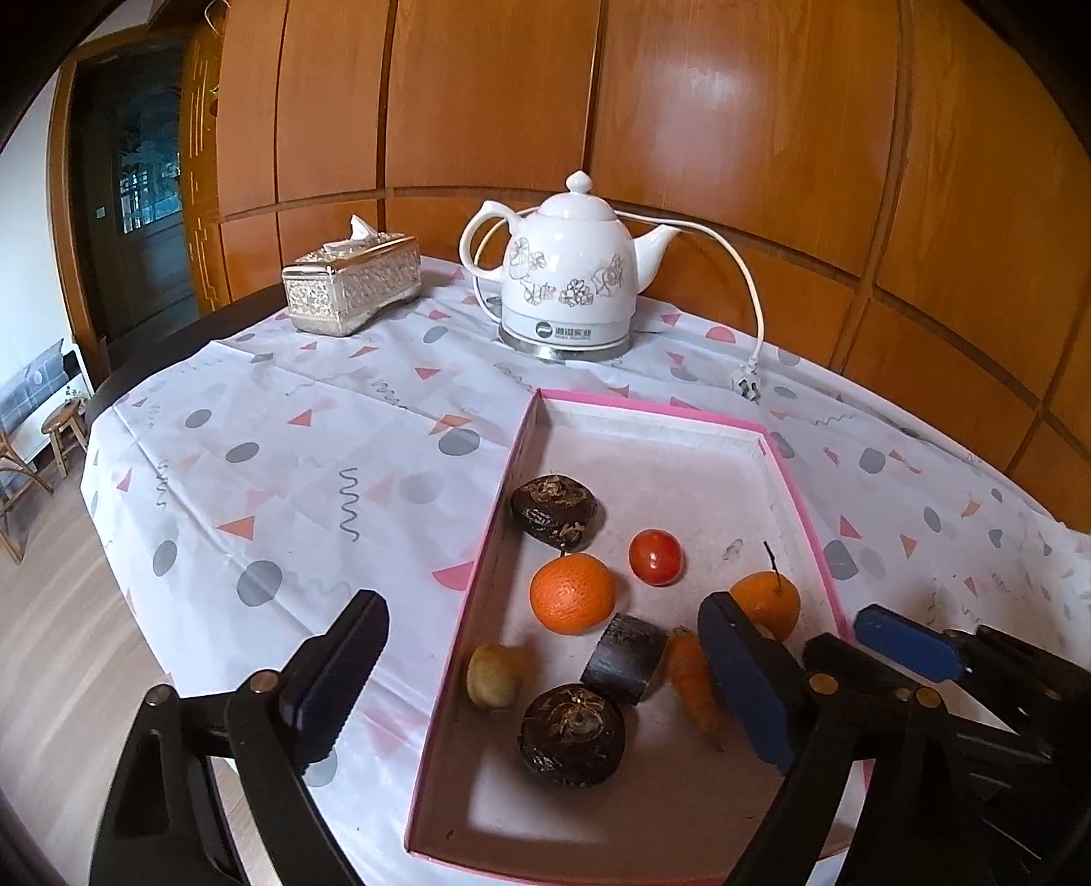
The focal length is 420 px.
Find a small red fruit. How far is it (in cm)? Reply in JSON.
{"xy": [656, 556], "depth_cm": 20.5}
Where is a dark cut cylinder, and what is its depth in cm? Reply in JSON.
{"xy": [624, 655], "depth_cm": 15.5}
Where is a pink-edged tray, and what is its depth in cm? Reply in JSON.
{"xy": [654, 408], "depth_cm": 31.3}
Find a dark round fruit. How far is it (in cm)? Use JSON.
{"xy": [571, 735], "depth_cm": 13.3}
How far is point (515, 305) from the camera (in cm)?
41.2
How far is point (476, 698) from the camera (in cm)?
15.3
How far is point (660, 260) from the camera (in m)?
0.40
